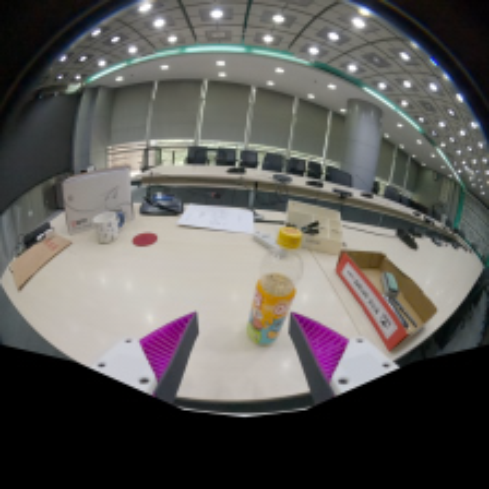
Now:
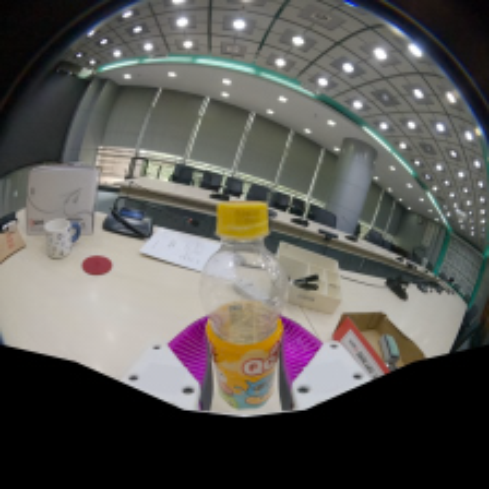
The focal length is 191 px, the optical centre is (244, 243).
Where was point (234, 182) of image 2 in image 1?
[249, 154]
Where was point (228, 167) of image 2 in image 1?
[240, 141]
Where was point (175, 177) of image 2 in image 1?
[190, 159]
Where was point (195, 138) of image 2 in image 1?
[202, 120]
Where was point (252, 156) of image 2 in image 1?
[261, 127]
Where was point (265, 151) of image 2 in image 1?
[273, 121]
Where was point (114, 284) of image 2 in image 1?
[163, 249]
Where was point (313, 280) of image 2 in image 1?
[315, 226]
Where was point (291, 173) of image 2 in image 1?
[303, 138]
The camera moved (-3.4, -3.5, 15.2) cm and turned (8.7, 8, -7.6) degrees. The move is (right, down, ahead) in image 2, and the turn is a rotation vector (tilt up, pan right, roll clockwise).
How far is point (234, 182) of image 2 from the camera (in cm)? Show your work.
Match in image 1: (249, 154)
Lens distortion: too large to triangulate
Depth ≈ 493.1 cm
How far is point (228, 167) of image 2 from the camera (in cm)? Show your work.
Match in image 1: (240, 141)
Lens distortion: too large to triangulate
Depth ≈ 507.3 cm
